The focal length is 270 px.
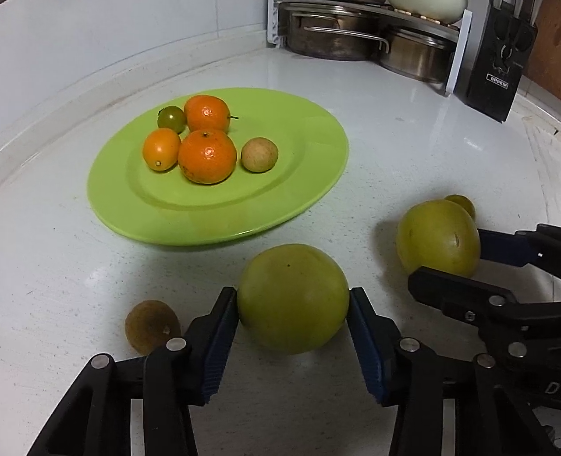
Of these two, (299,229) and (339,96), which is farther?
(339,96)

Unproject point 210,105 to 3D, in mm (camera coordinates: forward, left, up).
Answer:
(209, 61, 105)

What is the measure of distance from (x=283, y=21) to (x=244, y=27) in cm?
8.5

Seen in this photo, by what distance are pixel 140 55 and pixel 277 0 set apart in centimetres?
30.2

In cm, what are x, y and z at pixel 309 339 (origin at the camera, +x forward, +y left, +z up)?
(9.7, -1.1, -4.3)

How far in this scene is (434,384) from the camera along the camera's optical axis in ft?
0.18

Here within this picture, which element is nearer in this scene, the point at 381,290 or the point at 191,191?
the point at 381,290

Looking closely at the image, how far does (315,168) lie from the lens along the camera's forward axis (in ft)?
0.61

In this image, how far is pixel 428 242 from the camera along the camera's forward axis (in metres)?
0.12

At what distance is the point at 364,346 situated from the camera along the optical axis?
0.278 feet

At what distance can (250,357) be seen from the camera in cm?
11.9

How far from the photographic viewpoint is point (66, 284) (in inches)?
5.45

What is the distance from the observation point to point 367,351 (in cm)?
8.1

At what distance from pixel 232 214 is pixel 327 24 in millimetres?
448

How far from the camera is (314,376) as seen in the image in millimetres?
112

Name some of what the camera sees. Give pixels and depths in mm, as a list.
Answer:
- speckled white worktop (427, 138): 256 mm

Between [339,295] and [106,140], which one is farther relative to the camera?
[106,140]

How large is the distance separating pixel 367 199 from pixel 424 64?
407 mm
